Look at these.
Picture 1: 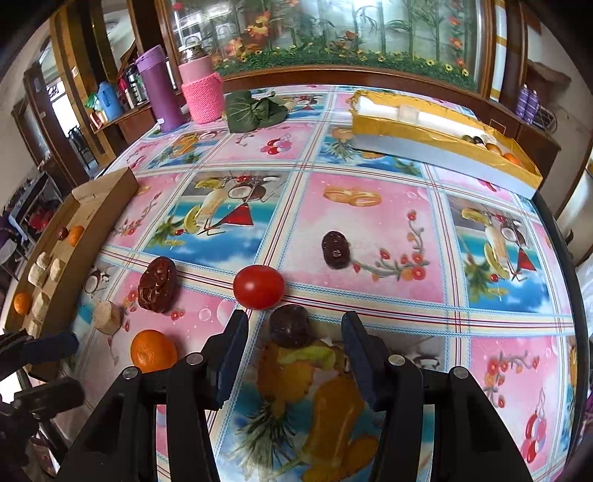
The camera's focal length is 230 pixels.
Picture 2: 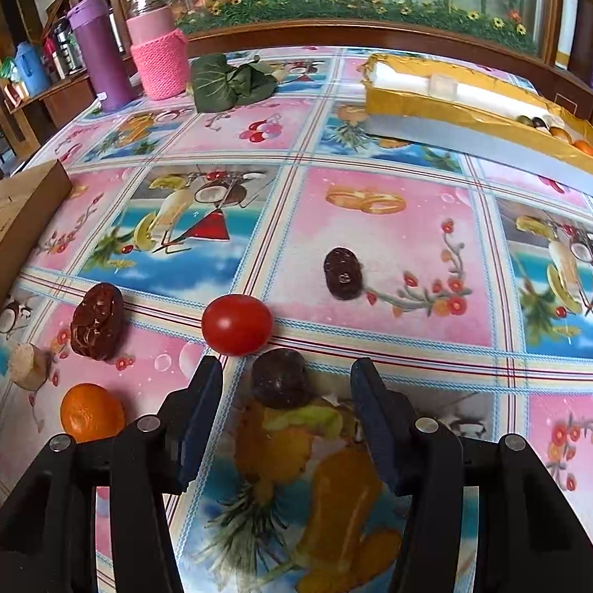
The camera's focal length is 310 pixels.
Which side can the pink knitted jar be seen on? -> left
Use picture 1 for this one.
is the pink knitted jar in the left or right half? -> left
